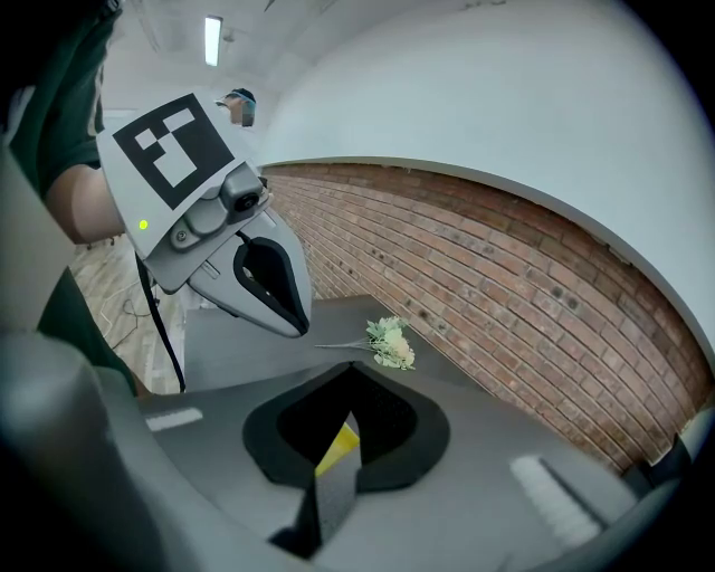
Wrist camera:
Out of the spot at pixel (x=325, y=134) and the spot at pixel (x=398, y=231), the one further from the camera is the spot at pixel (x=325, y=134).
Comparing the spot at pixel (x=255, y=336) with the spot at pixel (x=238, y=296), the object at greater depth is the spot at pixel (x=255, y=336).
The range from the camera to the spot at pixel (x=372, y=246) is 923 millimeters.
Depth-wise, the spot at pixel (x=334, y=172) exceeds the spot at pixel (x=417, y=234) by 426 millimeters.
